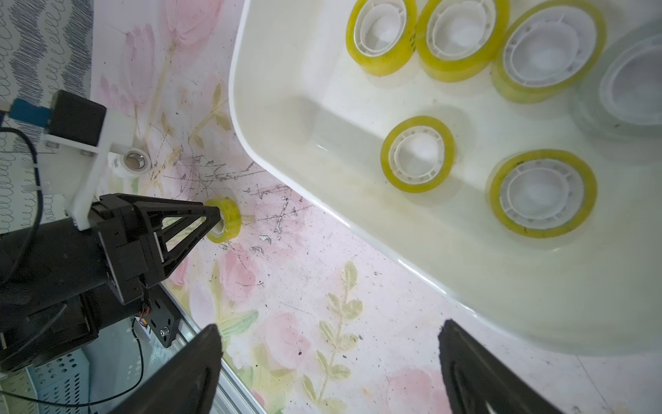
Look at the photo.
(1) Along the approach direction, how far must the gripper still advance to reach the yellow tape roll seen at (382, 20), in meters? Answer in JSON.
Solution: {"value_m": 0.145}
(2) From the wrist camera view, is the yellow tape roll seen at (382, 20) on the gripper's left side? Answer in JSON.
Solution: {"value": false}
